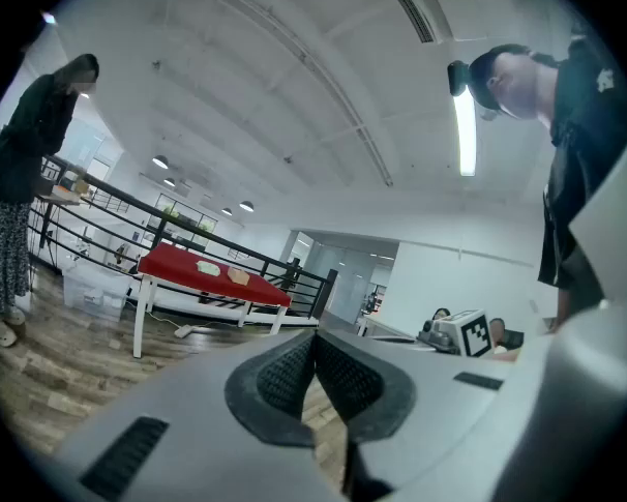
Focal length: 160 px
i need the depth for the spot at pixel (325, 260)
(Unit: metres)

About 6.18 m from the camera.

please estimate depth for the spot at pixel (181, 336)
(Unit: metres)

About 1.12 m from the camera.

distance camera the spot at pixel (356, 259)
(Unit: metres)

Its depth is about 5.38 m.

What distance separates the spot at pixel (377, 172) from the camera? (Unit: metres)

It's about 3.01 m away.

depth of the spot at pixel (370, 197)
(Unit: metres)

Around 3.53 m.

Give the range difference of the spot at pixel (342, 239) relative to the spot at pixel (443, 259). (Unit: metres)

Something like 3.52 m.

Could you tell me how far apart the spot at pixel (356, 259) and the spot at pixel (443, 259) really are? (Unit: metres)

roughly 3.26 m

